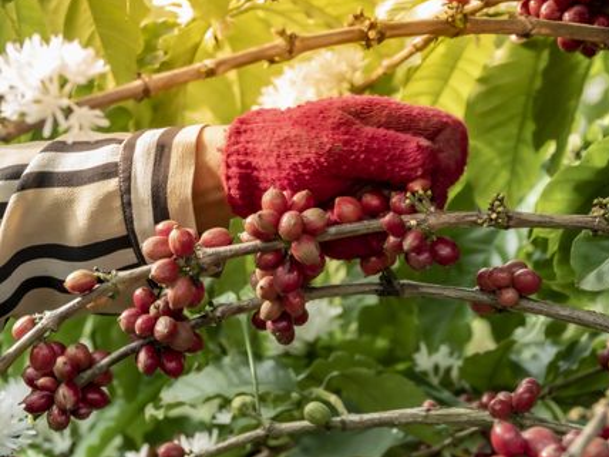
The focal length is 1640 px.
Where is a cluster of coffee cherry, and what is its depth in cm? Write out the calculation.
Position in the image: (312, 255)
Edges: (252, 275), (426, 195)
Apparent span = √((426 - 252)² + (275 - 195)²) = 192 px
Physical span ≈ 9.6 cm
Distance = focal length · physical span / apparent span = 1640 · 9.6 / 192 = 82.0 cm
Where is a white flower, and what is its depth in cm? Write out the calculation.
Position in the image: (315, 79)
Edges: (258, 101), (364, 59)
Apparent span = √((364 - 258)² + (101 - 59)²) = 114 px
Physical span ≈ 7.3 cm
Distance = focal length · physical span / apparent span = 1640 · 7.3 / 114 = 105.0 cm
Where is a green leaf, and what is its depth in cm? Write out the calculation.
Position in the image: (507, 123)
Edges: (485, 202), (518, 46)
Apparent span = √((518 - 485)² + (202 - 46)²) = 159 px
Physical span ≈ 10.6 cm
Distance = focal length · physical span / apparent span = 1640 · 10.6 / 159 = 109.3 cm
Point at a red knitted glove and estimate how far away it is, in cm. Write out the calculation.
Position in the image: (340, 153)
Edges: (224, 161), (465, 144)
Apparent span = √((465 - 224)² + (161 - 144)²) = 242 px
Physical span ≈ 12.9 cm
Distance = focal length · physical span / apparent span = 1640 · 12.9 / 242 = 87.4 cm
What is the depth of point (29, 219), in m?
0.92
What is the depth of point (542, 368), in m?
1.22
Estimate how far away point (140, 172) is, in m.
0.92
